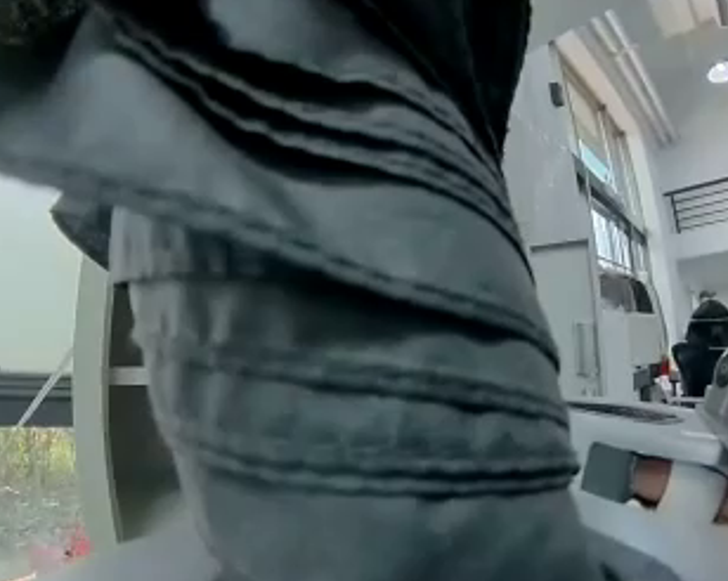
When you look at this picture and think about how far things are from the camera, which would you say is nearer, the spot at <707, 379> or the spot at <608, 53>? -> the spot at <707, 379>
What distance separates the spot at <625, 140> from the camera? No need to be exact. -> 4.7 metres
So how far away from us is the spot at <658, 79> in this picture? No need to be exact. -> 3.9 metres
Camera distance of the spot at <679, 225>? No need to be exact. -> 4.6 metres
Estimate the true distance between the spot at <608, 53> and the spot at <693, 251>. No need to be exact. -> 3.5 metres
